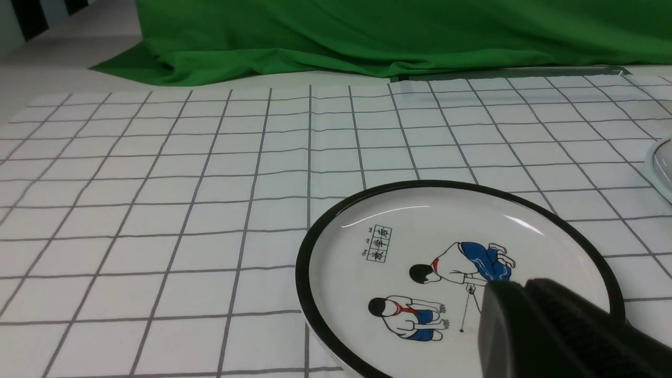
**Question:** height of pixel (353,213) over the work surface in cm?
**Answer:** approximately 1.6 cm

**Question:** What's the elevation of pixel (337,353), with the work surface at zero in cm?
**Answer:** approximately 2.4 cm

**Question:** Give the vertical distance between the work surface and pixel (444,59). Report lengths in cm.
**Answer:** approximately 1.7 cm

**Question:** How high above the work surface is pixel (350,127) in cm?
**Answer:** approximately 0.0 cm

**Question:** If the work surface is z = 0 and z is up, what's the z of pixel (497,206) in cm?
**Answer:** approximately 1.7 cm

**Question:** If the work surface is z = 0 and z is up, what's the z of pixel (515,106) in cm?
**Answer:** approximately 0.0 cm

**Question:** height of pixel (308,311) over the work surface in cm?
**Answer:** approximately 2.3 cm

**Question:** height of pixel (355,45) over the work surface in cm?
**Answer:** approximately 2.9 cm

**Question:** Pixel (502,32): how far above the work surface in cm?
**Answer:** approximately 4.2 cm

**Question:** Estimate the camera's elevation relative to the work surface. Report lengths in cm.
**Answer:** approximately 22.4 cm

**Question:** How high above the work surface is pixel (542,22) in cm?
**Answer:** approximately 5.4 cm

